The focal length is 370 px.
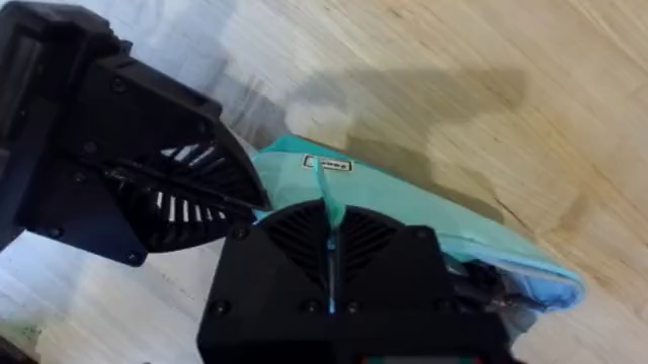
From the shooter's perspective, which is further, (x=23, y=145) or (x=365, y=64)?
(x=365, y=64)

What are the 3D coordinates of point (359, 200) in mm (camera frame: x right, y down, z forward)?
(18, 14, 214)

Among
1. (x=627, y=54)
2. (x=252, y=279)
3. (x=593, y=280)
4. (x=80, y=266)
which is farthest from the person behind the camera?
(x=80, y=266)

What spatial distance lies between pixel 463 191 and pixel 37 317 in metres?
0.386

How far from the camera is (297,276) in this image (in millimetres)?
139

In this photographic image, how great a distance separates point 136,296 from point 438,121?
11.58 inches

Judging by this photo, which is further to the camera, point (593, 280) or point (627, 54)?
point (593, 280)

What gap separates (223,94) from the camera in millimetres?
288

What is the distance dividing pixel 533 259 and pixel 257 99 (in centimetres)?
21.5

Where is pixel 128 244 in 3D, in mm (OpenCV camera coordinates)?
(-98, 33, 181)

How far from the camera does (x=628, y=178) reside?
0.282 metres

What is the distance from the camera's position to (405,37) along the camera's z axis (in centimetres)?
27.3

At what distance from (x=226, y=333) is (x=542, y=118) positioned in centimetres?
26.7

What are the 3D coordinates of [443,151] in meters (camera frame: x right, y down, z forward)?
(0.089, -0.019, 0.286)

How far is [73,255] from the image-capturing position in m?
0.319

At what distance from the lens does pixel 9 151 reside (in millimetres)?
144

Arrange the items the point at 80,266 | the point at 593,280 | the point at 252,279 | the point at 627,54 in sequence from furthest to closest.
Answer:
1. the point at 80,266
2. the point at 593,280
3. the point at 627,54
4. the point at 252,279

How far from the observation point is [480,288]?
0.865 feet

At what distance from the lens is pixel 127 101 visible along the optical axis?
153 mm

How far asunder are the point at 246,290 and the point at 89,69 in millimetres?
107

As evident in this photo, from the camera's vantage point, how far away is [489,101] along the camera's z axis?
27.8cm

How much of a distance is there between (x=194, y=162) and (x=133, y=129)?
0.121 ft
